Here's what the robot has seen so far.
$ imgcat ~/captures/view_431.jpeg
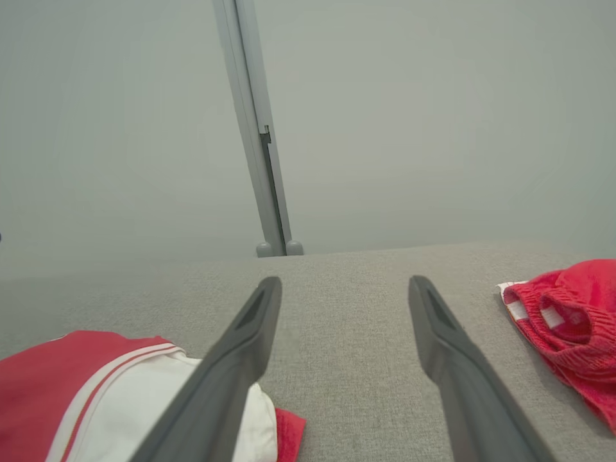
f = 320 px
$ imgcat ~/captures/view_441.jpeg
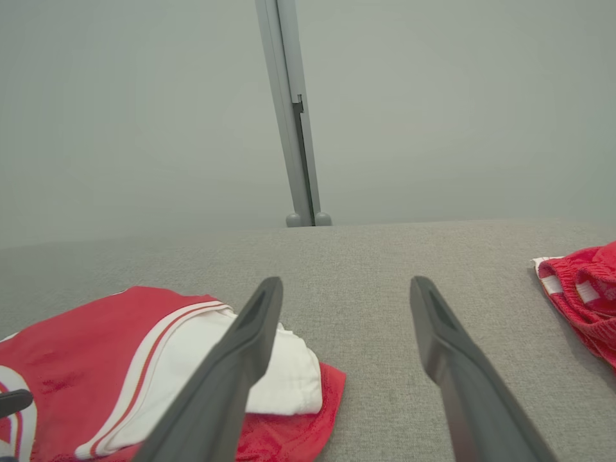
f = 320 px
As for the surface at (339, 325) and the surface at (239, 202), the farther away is the surface at (239, 202).
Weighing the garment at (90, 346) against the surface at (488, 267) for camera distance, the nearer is the garment at (90, 346).
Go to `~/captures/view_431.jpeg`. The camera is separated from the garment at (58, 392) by 19.9 centimeters.
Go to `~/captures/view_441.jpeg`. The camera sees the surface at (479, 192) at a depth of 71.2 centimeters.
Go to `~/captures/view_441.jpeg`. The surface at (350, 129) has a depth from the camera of 70.0 centimeters.
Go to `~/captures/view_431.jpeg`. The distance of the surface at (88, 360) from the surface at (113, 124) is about 63.9 centimeters.
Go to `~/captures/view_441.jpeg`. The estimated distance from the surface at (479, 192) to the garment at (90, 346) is 75.3 centimeters.
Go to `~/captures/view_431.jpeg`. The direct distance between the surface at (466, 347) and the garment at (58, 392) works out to 24.3 centimeters.
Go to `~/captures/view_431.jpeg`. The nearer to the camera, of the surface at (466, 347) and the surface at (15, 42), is the surface at (466, 347).
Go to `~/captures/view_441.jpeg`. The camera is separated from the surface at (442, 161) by 69.4 centimeters.
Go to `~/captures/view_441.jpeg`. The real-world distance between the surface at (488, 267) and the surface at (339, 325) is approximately 17.8 centimeters.
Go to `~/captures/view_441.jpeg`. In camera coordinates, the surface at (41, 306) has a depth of 36.4 centimeters.
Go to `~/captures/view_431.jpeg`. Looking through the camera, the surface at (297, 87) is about 65.5 centimeters away.
